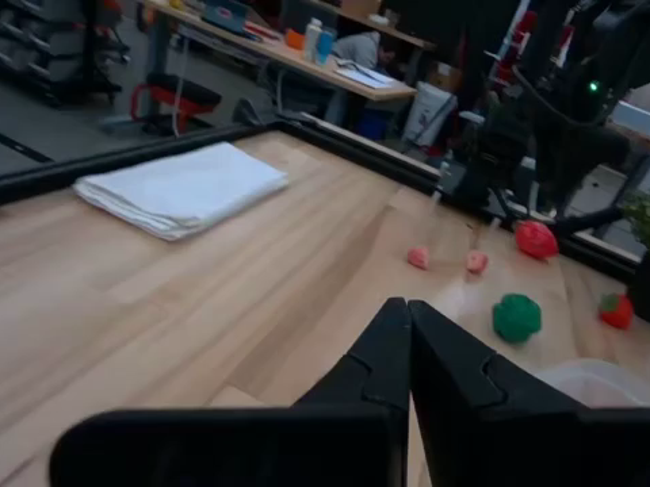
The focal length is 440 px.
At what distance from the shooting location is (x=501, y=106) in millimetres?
647

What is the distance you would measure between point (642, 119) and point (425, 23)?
2124 mm

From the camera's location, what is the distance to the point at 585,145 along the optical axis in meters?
0.433

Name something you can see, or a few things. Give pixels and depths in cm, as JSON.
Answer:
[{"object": "white folded cloth", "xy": [180, 186], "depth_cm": 49.2}]

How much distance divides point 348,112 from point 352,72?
0.849ft

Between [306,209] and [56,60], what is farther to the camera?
[56,60]

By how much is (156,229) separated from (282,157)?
1.073 feet

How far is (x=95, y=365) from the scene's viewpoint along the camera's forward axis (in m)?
0.281

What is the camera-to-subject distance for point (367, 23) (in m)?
3.975

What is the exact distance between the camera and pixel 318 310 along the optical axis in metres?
0.391

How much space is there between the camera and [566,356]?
0.439 metres

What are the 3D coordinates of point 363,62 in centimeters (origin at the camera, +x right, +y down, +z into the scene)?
(23.7, -108.7, 263.1)

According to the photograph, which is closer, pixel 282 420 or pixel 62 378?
pixel 282 420

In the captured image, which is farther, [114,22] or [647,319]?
[114,22]

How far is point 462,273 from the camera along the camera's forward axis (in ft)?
1.754

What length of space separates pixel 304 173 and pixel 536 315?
39.1 centimetres

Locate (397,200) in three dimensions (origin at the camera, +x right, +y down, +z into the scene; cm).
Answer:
(11.6, -6.7, 68.7)

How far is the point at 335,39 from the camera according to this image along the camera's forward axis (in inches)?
101.20
